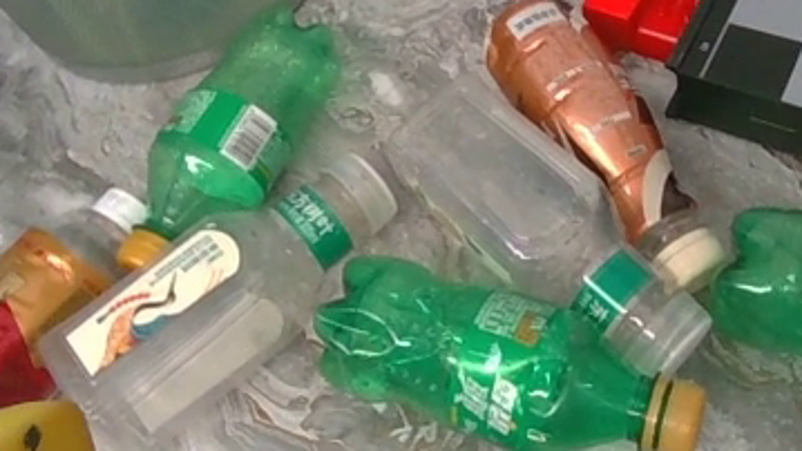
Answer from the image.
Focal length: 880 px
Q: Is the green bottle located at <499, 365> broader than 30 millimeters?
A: Yep.
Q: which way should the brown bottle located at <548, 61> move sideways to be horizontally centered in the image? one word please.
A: Left.
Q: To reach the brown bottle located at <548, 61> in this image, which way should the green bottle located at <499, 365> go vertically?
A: Up.
